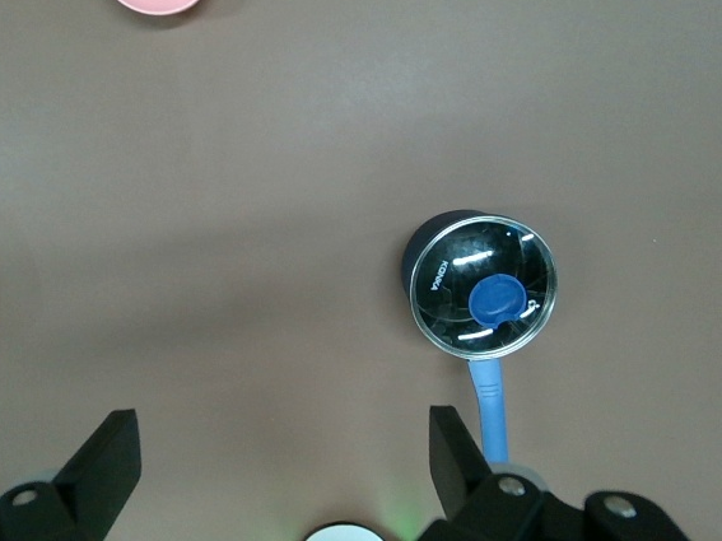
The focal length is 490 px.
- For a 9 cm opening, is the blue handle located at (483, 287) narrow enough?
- Yes
